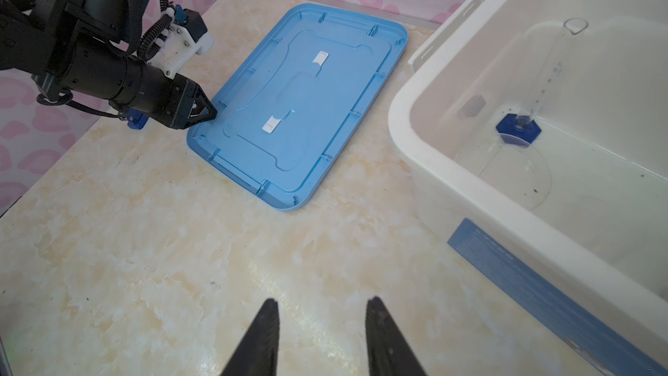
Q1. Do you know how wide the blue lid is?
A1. Best guess: 33.9 centimeters.

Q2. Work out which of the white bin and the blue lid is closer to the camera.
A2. That would be the white bin.

